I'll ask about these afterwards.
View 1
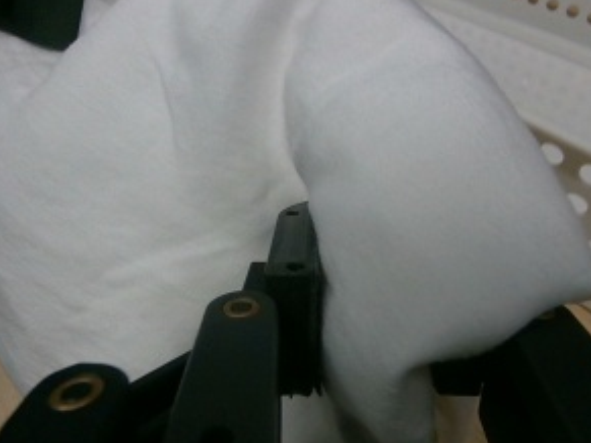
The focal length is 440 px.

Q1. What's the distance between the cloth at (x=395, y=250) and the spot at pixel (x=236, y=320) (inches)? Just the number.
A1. 1.1

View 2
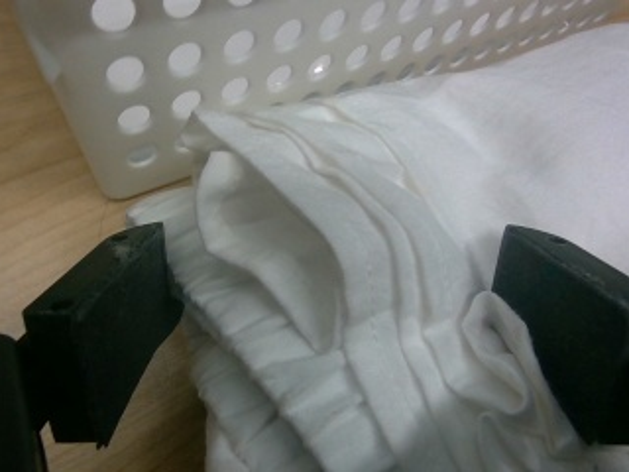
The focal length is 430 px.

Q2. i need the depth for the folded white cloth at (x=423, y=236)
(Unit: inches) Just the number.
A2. 3.5

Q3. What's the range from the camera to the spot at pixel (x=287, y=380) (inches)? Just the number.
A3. 3.1

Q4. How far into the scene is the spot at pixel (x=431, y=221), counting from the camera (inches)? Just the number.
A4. 3.6

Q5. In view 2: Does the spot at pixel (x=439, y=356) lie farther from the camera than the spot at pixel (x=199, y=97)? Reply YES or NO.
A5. NO

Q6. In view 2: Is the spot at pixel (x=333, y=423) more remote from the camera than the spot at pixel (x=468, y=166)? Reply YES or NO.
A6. NO

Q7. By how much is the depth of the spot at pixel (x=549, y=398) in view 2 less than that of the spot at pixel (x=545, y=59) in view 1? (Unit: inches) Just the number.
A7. 8.5

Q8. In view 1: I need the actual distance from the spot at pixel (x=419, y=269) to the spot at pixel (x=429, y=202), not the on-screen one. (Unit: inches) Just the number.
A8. 0.4

